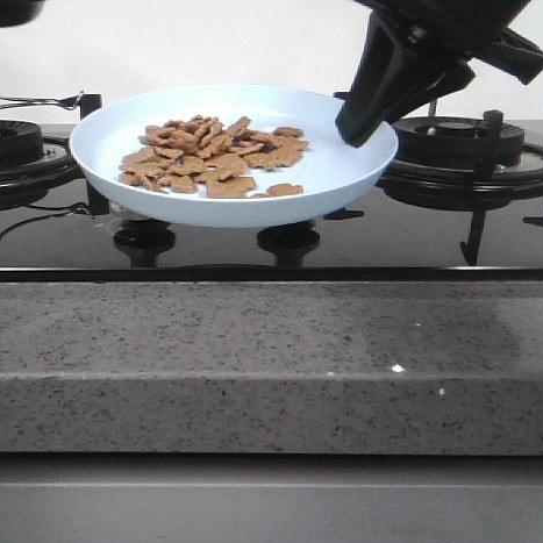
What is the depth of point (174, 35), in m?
0.745
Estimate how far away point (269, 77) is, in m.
0.761
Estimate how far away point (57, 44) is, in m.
0.753
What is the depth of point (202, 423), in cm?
24.1
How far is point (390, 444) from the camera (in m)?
0.243
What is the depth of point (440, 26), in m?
0.286
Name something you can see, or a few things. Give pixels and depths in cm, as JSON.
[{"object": "brown meat pieces", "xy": [212, 157], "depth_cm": 32.8}]
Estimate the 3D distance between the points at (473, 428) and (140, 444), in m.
0.141
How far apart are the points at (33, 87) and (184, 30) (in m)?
0.217
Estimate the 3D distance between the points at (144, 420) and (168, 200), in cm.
9.8
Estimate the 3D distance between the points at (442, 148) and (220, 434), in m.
0.344
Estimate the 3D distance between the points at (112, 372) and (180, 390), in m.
0.029
